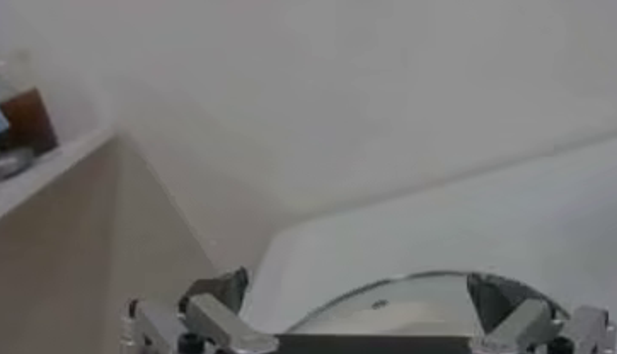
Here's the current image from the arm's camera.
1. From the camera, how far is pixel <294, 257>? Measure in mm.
Maybe 660 mm.
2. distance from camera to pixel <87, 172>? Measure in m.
I'd estimate 0.812 m.
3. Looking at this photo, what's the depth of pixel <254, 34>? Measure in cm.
The camera is 68.0 cm from pixel <254, 34>.
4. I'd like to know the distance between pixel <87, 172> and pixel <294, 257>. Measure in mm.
I'd say 348 mm.
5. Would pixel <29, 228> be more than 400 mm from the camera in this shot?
Yes
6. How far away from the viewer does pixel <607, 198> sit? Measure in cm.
That's 53.0 cm.
